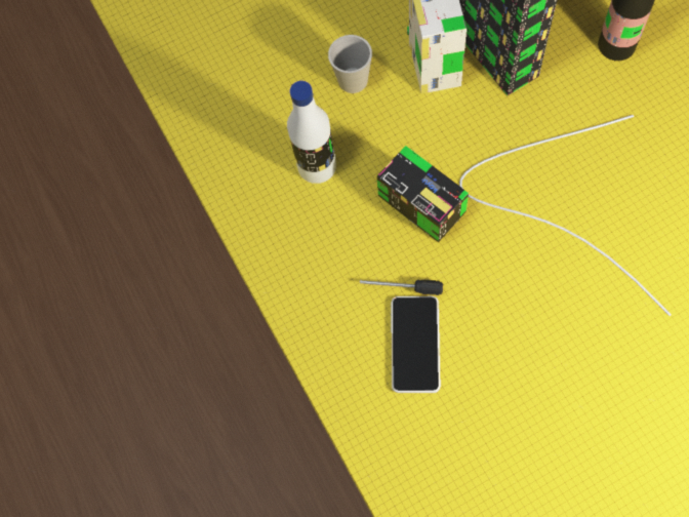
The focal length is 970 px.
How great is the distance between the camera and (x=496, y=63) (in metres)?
1.49

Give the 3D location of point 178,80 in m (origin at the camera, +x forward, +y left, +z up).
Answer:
(1.572, 0.268, 0.288)

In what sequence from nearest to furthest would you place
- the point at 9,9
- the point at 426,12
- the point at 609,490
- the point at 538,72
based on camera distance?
the point at 609,490 < the point at 426,12 < the point at 538,72 < the point at 9,9

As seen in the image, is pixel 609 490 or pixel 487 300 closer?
pixel 609 490

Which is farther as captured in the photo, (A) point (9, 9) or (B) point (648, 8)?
(A) point (9, 9)

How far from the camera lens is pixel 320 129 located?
1355 millimetres

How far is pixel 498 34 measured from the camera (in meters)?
1.42

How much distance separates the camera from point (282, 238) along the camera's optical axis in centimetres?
146.6

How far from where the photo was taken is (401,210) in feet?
4.77

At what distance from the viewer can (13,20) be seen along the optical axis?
2.45 metres

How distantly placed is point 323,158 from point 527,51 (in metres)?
0.34

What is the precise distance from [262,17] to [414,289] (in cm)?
53.8

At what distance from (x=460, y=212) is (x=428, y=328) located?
182 millimetres

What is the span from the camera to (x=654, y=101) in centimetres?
150.4

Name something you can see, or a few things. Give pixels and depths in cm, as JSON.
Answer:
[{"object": "cup", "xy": [351, 58], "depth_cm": 153.4}, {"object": "phone", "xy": [415, 345], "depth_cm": 138.7}, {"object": "screwdriver", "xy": [418, 286], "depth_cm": 140.5}]

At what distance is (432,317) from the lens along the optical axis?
4.591ft

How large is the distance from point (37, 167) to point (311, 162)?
1107mm

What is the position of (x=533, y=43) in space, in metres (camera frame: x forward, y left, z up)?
(1.414, -0.277, 0.314)
